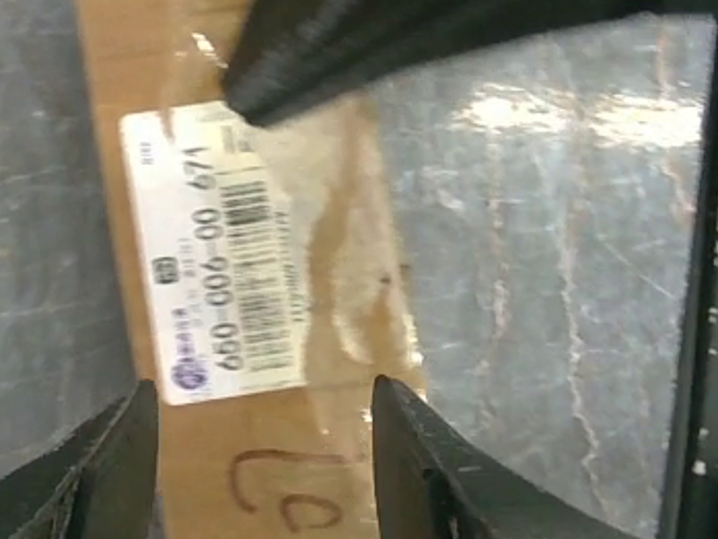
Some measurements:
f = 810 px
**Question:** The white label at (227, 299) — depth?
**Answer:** approx. 20.5 cm

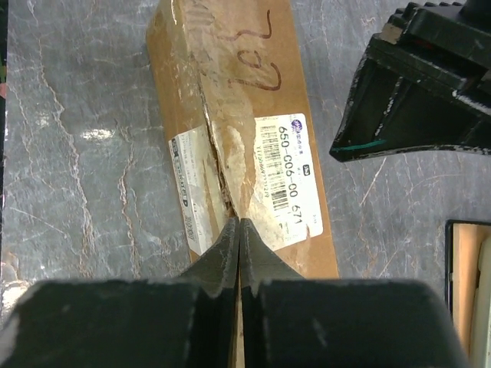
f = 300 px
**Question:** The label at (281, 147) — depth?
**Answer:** approx. 17.0 cm

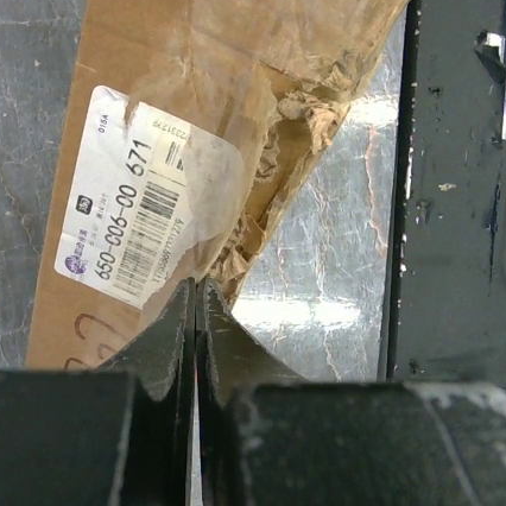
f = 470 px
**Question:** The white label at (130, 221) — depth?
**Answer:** approx. 15.0 cm

